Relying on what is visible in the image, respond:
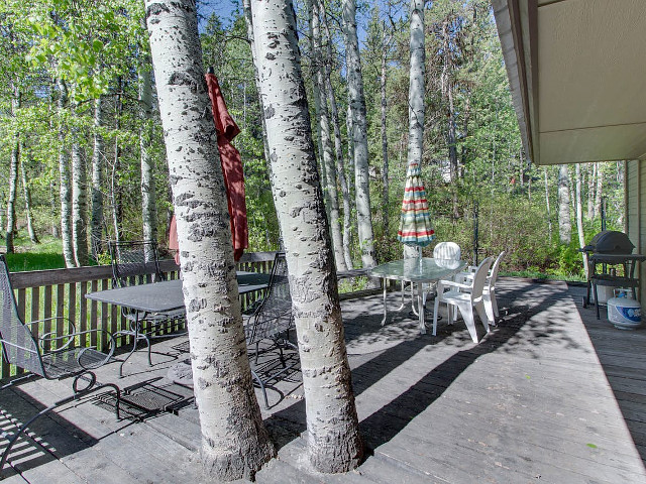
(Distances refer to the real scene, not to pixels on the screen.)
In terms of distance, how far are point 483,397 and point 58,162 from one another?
1022 centimetres

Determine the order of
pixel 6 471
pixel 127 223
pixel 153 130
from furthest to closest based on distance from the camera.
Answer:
pixel 127 223 → pixel 153 130 → pixel 6 471

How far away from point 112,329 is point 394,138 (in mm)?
15175

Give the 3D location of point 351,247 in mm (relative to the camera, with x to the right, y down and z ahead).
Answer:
(839, 162, 10680)

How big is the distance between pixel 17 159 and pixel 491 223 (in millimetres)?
14700

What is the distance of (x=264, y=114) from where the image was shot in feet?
5.93

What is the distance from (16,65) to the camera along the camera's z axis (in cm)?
674

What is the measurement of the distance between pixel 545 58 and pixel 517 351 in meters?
2.68

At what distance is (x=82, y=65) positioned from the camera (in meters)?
3.63

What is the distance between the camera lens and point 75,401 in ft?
9.00

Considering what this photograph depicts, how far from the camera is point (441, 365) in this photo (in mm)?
3303

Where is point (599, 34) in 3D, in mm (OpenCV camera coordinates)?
(1370, -1030, 1817)

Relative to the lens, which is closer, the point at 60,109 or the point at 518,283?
the point at 60,109

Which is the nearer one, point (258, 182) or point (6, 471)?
point (6, 471)

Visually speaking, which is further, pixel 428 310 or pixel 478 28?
pixel 478 28

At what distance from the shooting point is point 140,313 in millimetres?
3725

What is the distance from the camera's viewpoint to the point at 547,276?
7969 millimetres

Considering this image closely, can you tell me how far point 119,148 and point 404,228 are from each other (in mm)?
6282

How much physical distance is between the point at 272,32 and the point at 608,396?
10.7 feet

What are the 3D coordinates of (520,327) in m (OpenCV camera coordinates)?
(2.39, 1.03, 4.43)

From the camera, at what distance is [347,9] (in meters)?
6.74

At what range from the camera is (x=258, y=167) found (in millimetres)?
9344

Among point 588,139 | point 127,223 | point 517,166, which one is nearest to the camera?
point 588,139
